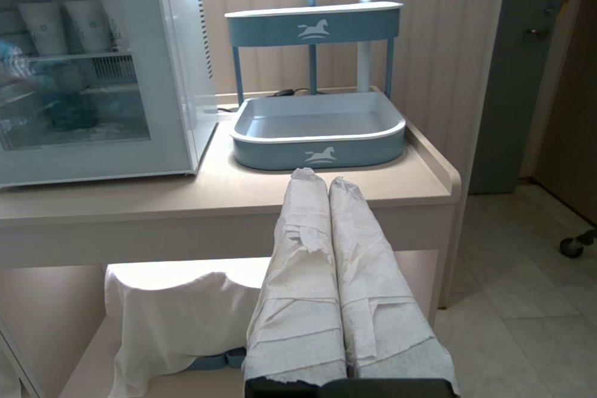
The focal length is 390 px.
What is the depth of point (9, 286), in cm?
76.2
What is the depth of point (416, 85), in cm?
117.1
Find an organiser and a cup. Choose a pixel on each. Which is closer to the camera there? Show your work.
Organiser: pixel (317, 139), depth: about 68.5 cm
Cup: pixel (45, 30), depth: about 57.8 cm
Comparison: 57.8 < 68.5
Closer: cup
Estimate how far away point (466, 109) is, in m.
1.217
